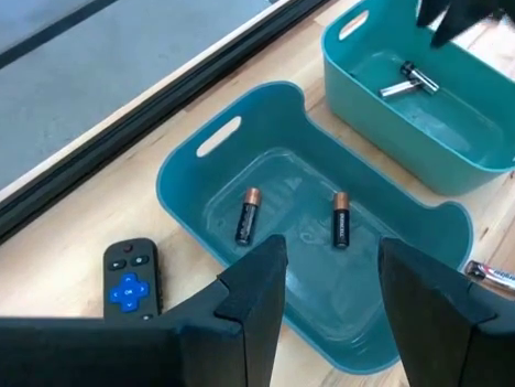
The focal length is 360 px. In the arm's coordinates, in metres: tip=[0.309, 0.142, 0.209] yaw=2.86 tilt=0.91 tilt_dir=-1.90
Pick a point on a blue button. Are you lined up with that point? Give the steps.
Blue button: at (128, 279)
Spot straight below the gripper: (308, 333)
Offset right in the image: about -0.134 m
Offset up in the image: about 0.046 m
Image right, in the arm's axes = (cos(yaw), sin(yaw)) = (cos(2.86), sin(2.86)) = (-0.961, 0.278)
Image up, in the arm's axes = (-sin(yaw), cos(yaw)) = (-0.278, -0.961)
Move = offset right * image right + offset up * image up = -0.134 * (-0.961, 0.278) + 0.046 * (-0.278, -0.961) = (0.116, -0.081) m
Target = tip + move = (0.309, 0.142) + (0.116, -0.081) = (0.425, 0.061) m
Distance to move = sqrt(0.116^2 + (-0.081)^2) = 0.141 m
Lined up (within 0.02 m)? 0.141 >= 0.02, so no
